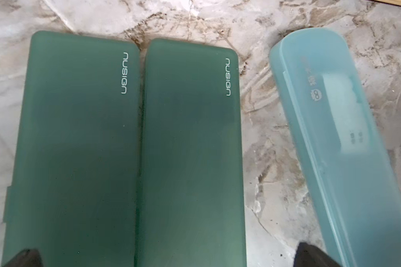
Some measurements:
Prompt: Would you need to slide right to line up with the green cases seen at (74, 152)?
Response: no

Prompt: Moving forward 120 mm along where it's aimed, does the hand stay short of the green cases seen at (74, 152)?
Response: no

